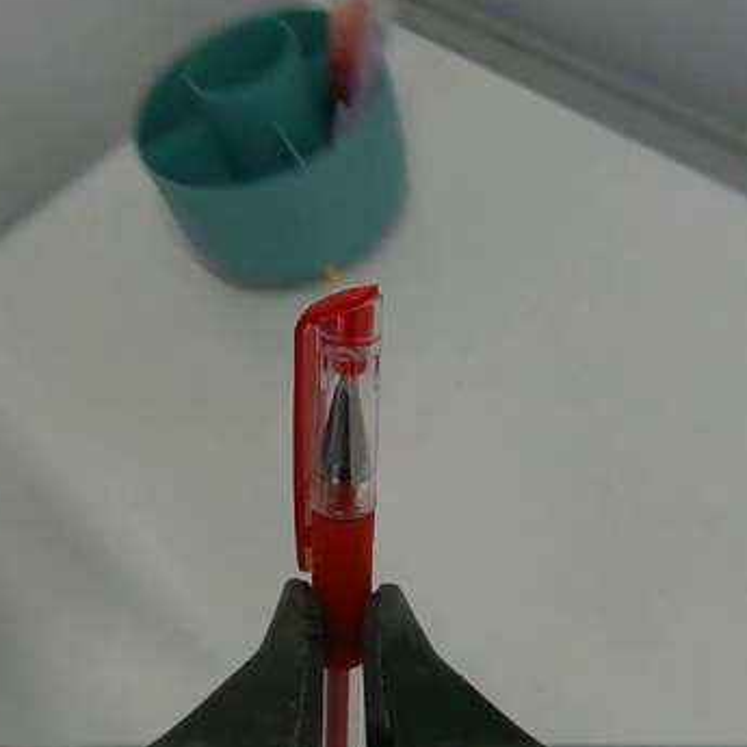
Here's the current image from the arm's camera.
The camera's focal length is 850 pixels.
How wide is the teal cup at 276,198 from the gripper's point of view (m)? 0.137 metres
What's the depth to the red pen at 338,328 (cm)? 11.9 centimetres
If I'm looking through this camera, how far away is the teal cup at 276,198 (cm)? 43.9 centimetres
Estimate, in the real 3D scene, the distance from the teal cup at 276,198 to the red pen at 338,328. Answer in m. 0.345 metres
